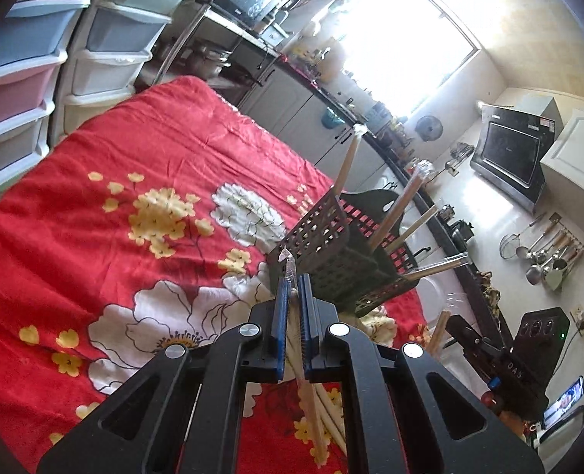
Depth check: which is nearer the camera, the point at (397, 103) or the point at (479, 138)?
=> the point at (479, 138)
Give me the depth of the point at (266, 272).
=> 0.275 m
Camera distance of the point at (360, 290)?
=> 0.281 m
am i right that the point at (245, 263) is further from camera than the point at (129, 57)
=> no
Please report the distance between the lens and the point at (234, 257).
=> 0.253 m
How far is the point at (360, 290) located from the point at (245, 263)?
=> 0.144 m
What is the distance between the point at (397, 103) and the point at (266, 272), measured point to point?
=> 2.539 m
